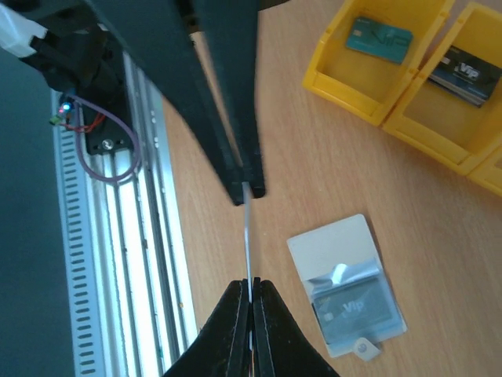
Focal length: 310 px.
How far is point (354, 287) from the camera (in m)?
0.386
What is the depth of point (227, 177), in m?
0.101
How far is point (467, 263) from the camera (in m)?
0.394
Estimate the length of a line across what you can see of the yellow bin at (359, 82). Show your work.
True size ≈ 11.8 cm
Opposite edges: (334, 19), (418, 65)
Size in the image = √((418 − 334)² + (65 − 19)²) = 96 px
